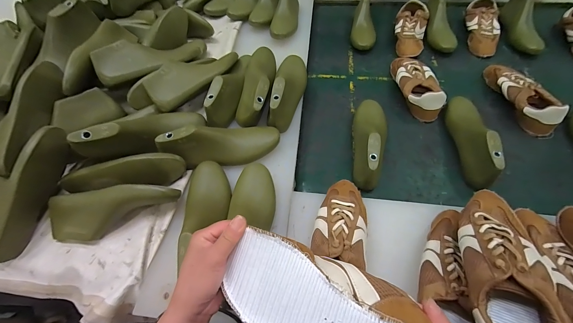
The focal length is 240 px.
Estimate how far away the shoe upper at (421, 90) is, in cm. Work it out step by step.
Opposite edges: (398, 57), (433, 121)
True span ≈ 20.1 cm
Span in pixels = √((433 - 398)² + (121 - 57)²) = 73 px
Depth = focal length · true span / span in pixels = 240 · 20.1 / 73 = 66.1 cm
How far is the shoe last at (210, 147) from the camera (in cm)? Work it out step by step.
Opposite edges: (154, 142), (279, 142)
True span ≈ 26.5 cm
Span in pixels = 279 - 154 = 125 px
Depth = focal length · true span / span in pixels = 240 · 26.5 / 125 = 50.9 cm
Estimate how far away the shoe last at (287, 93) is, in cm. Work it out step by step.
Opposite edges: (298, 56), (274, 127)
True span ≈ 18.6 cm
Span in pixels = √((298 - 274)² + (127 - 56)²) = 75 px
Depth = focal length · true span / span in pixels = 240 · 18.6 / 75 = 59.5 cm
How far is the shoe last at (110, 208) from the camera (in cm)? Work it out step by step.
Opposite edges: (50, 220), (180, 197)
True span ≈ 24.7 cm
Span in pixels = √((180 - 50)² + (220 - 197)²) = 132 px
Depth = focal length · true span / span in pixels = 240 · 24.7 / 132 = 44.9 cm
